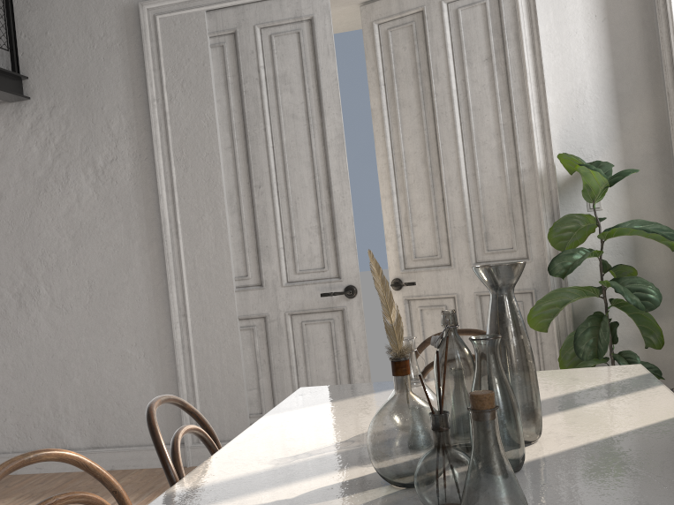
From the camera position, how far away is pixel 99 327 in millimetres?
5015

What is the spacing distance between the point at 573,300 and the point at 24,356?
347 centimetres

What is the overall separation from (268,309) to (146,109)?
1485 millimetres

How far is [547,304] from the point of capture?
4.23 metres

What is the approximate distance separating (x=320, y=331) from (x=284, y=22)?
1.90 meters

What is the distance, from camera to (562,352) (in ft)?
14.1

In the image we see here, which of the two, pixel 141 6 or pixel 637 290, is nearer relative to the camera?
pixel 637 290

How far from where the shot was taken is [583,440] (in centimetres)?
165

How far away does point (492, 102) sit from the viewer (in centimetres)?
461

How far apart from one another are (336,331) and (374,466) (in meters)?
3.29

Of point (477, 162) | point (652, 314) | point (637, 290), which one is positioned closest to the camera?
point (637, 290)

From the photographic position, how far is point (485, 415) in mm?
1170

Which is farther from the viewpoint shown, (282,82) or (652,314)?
(282,82)

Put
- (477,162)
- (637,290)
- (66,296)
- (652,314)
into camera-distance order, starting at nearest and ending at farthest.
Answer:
1. (637,290)
2. (652,314)
3. (477,162)
4. (66,296)

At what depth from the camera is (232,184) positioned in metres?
4.86

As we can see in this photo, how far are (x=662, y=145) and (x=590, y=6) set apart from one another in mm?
868

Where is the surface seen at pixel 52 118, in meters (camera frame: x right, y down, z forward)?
(-1.86, -0.87, 5.06)

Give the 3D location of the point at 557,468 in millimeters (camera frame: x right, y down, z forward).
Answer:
(412, 403, 1481)

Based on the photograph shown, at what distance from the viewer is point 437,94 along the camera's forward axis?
479 cm

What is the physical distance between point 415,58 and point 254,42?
1003 millimetres

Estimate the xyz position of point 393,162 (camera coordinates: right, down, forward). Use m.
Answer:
(0.36, -0.57, 5.01)

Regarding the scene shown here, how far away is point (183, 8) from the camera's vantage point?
4.85 meters
